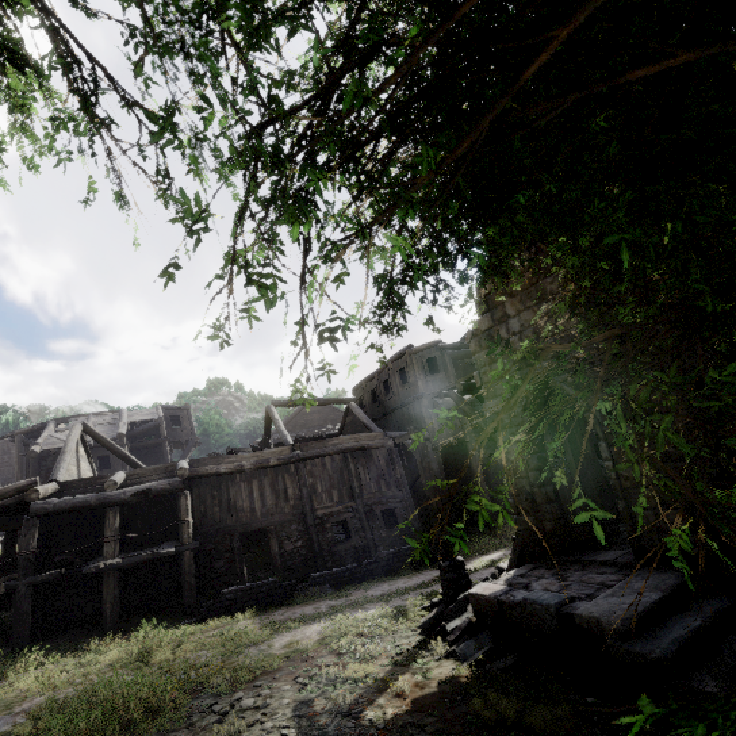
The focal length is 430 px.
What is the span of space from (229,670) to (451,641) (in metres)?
4.60

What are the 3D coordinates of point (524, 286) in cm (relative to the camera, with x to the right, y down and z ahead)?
(359, -183, 992)

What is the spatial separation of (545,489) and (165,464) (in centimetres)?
1477

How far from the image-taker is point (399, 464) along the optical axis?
21095 millimetres

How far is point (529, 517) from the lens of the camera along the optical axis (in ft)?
33.3

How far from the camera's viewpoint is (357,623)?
10456mm

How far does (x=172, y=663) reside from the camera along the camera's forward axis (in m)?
9.70

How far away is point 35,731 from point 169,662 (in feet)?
8.37

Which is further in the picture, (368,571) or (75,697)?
(368,571)

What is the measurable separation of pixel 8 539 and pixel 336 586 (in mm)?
14850

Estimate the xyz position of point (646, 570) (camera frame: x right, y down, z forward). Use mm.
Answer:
(5064, 3700, 7557)

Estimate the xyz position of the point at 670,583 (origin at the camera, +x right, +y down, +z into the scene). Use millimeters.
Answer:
(4941, 3540, 6758)

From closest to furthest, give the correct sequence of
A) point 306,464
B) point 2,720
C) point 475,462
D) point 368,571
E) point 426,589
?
point 2,720
point 426,589
point 368,571
point 306,464
point 475,462

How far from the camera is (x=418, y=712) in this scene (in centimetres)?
624

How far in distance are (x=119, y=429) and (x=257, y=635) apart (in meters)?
23.9

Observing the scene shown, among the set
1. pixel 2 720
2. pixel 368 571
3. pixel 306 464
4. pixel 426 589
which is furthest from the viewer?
pixel 306 464

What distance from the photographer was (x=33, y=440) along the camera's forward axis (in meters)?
35.3

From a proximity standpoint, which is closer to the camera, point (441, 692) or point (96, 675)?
point (441, 692)

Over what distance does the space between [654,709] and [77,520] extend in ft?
65.3

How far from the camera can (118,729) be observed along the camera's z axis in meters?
6.84

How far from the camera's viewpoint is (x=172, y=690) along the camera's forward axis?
7662 mm

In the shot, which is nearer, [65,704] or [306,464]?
[65,704]

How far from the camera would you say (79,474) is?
67.6 feet
